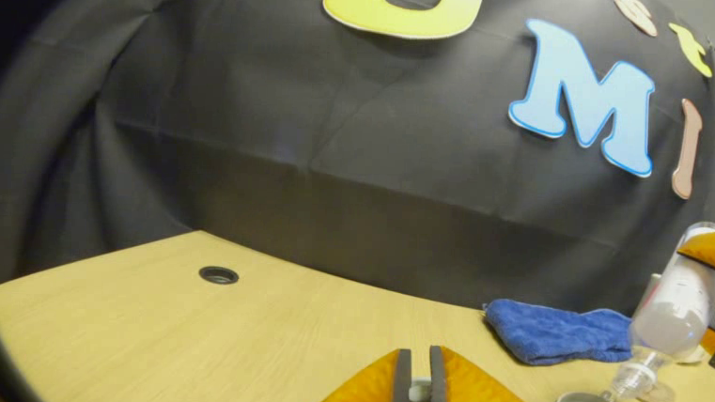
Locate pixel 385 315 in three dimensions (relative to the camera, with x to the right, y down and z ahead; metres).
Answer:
(0.036, 0.186, 0.402)

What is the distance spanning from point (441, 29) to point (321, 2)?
0.25 meters

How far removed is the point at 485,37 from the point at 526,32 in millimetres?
107

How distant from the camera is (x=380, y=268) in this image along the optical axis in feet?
1.67

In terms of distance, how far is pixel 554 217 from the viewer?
46.9 centimetres

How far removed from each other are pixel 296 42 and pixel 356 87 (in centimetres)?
16.6

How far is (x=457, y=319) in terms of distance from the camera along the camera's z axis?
430mm

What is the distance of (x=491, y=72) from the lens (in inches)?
18.72

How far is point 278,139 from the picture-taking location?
1.641 ft

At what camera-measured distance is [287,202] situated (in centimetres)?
51.2

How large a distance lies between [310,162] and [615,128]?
2.062 feet

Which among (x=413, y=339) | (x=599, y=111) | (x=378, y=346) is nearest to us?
(x=378, y=346)

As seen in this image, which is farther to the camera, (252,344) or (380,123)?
(380,123)

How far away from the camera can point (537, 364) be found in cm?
28.6

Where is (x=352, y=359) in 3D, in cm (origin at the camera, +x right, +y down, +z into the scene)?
(-1.2, 18.2, 26.8)

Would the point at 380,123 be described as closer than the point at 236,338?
No

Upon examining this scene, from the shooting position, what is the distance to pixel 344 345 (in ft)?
0.97
